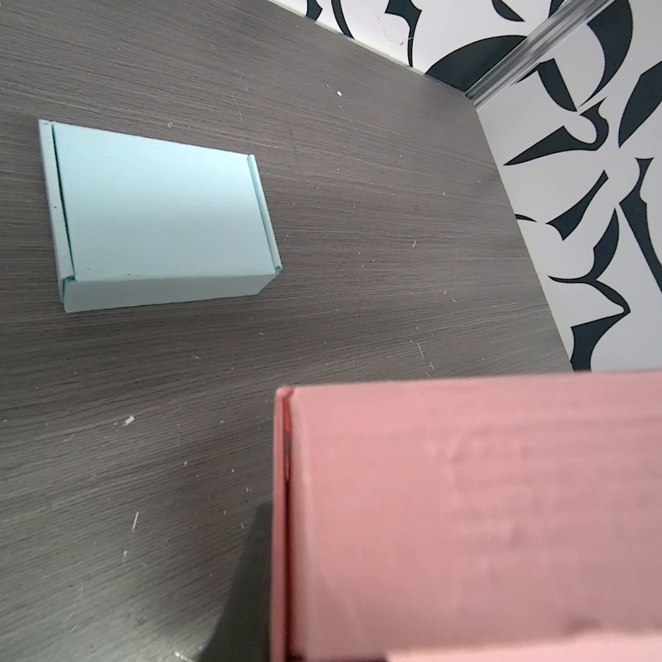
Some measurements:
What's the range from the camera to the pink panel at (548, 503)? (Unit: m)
About 0.061 metres
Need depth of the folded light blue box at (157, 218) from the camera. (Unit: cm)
About 25.3 centimetres
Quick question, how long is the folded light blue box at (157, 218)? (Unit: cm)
About 15.5 centimetres
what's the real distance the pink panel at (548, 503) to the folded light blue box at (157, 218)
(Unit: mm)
About 250 millimetres
